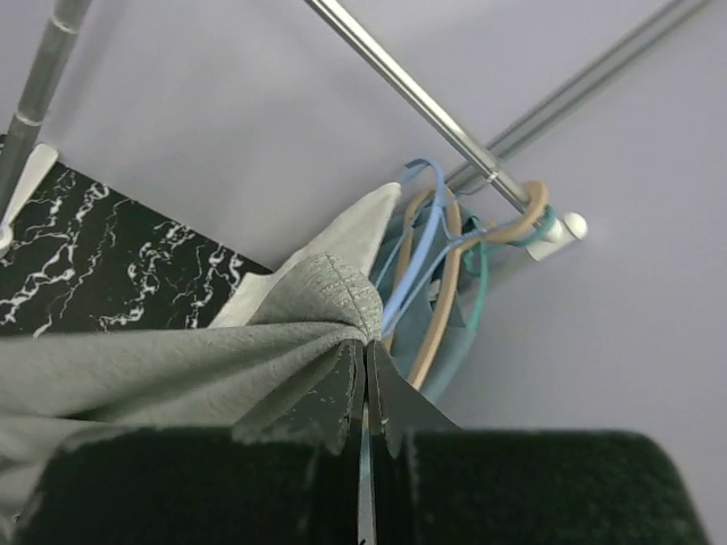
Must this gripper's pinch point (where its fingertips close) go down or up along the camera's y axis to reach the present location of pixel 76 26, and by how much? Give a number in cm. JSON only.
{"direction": "up", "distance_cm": 22.8}

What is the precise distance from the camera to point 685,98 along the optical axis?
45.8 cm

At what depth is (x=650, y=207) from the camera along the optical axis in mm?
432

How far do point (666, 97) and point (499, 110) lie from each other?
0.205 meters

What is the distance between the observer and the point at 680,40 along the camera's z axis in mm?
495

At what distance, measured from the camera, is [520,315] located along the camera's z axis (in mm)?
495

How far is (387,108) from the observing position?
0.622 metres

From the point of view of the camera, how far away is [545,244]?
1.579 ft

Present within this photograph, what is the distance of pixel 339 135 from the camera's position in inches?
25.92

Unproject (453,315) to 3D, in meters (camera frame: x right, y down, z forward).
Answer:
(0.089, 0.039, 0.464)

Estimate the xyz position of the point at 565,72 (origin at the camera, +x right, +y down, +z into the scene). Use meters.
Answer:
(0.259, -0.270, 0.578)

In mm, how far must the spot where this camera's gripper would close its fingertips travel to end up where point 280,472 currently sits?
116

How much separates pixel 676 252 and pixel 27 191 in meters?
0.809

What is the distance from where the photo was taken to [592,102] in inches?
22.17

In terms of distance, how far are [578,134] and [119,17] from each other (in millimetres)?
584

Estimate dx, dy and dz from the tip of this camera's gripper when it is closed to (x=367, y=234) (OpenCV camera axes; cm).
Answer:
(0.1, -7.6, 43.7)

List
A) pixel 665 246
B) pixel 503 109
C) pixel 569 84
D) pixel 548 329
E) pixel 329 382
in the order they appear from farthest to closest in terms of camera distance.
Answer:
1. pixel 503 109
2. pixel 569 84
3. pixel 548 329
4. pixel 665 246
5. pixel 329 382

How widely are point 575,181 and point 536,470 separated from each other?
563mm

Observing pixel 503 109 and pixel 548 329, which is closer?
pixel 548 329

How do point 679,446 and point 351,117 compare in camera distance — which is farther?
point 351,117

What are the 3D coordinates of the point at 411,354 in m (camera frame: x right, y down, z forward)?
(0.046, 0.081, 0.467)

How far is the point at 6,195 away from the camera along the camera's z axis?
1.671 feet

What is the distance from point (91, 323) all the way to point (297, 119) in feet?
1.352

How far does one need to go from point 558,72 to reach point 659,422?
0.451 metres

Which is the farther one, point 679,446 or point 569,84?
point 569,84

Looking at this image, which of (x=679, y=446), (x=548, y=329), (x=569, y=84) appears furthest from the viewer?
(x=569, y=84)

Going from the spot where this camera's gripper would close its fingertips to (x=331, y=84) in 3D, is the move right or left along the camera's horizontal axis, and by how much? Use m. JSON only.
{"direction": "left", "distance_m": 0.048}
